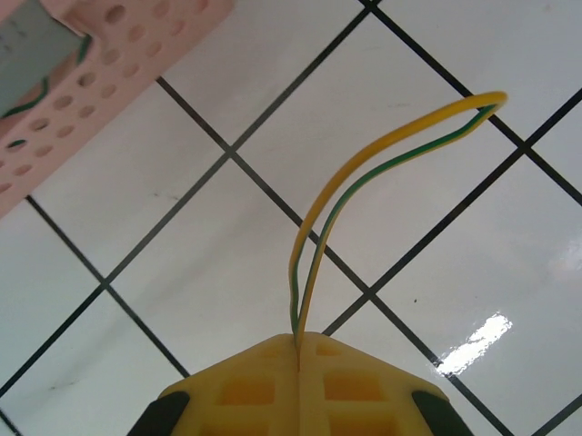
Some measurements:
Checking the point at (534, 82) against the point at (108, 134), the farther from the camera turns out to be the point at (108, 134).
Checking the point at (111, 219) against the point at (511, 212), the farther from the camera turns out to be the point at (111, 219).
